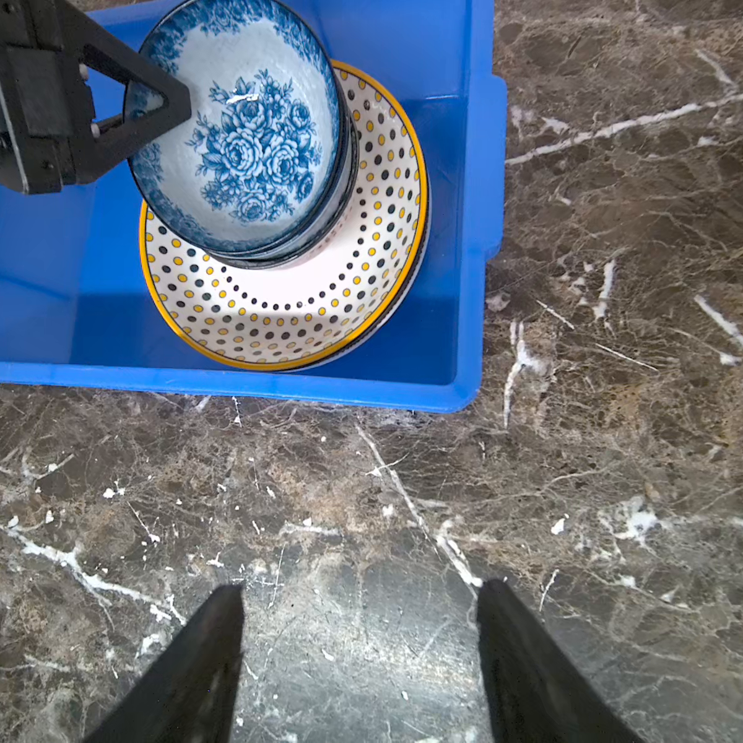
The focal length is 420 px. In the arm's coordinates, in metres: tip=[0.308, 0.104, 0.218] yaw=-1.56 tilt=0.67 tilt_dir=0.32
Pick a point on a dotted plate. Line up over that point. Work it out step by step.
Dotted plate: pixel (280, 318)
Where the gripper would land: (426, 493)
Offset right in the picture ≈ -0.096 m
Offset up in the picture ≈ 0.115 m
Picture right, in the arm's axes = (cos(yaw), sin(yaw)) = (cos(-1.56), sin(-1.56)) = (0.011, -1.000)
Picture up, in the arm's axes = (-sin(yaw), cos(yaw)) = (1.000, 0.011)
Move = offset right × picture right + offset up × picture up = -0.096 × (0.011, -1.000) + 0.115 × (1.000, 0.011) = (0.114, 0.097) m
New position = tip + move = (0.308, 0.104) + (0.114, 0.097) = (0.422, 0.201) m
Length of the move = √(0.114² + 0.097²) = 0.150 m
Lined up before moving (within 0.02 m)? 0.150 ≥ 0.02, so no
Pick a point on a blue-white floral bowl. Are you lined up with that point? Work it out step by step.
Blue-white floral bowl: pixel (243, 174)
Where the gripper would land: (426, 493)
Offset right in the picture ≈ -0.099 m
Offset up in the picture ≈ 0.186 m
Picture right, in the arm's axes = (cos(yaw), sin(yaw)) = (cos(-1.56), sin(-1.56)) = (0.011, -1.000)
Picture up, in the arm's axes = (-sin(yaw), cos(yaw)) = (1.000, 0.011)
Move = offset right × picture right + offset up × picture up = -0.099 × (0.011, -1.000) + 0.186 × (1.000, 0.011) = (0.185, 0.101) m
New position = tip + move = (0.308, 0.104) + (0.185, 0.101) = (0.493, 0.205) m
Length of the move = √(0.185² + 0.101²) = 0.211 m
Lined up (within 0.02 m)? 0.211 ≥ 0.02, so no
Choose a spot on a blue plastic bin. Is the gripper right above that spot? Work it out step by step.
Blue plastic bin: pixel (49, 316)
Where the gripper would land: (426, 493)
Offset right in the picture ≈ -0.309 m
Offset up in the picture ≈ 0.132 m
Picture right, in the arm's axes = (cos(yaw), sin(yaw)) = (cos(-1.56), sin(-1.56)) = (0.011, -1.000)
Picture up, in the arm's axes = (-sin(yaw), cos(yaw)) = (1.000, 0.011)
Move = offset right × picture right + offset up × picture up = -0.309 × (0.011, -1.000) + 0.132 × (1.000, 0.011) = (0.129, 0.310) m
New position = tip + move = (0.308, 0.104) + (0.129, 0.310) = (0.437, 0.414) m
Length of the move = √(0.129² + 0.310²) = 0.336 m
Lined up (within 0.02 m)? 0.336 ≥ 0.02, so no
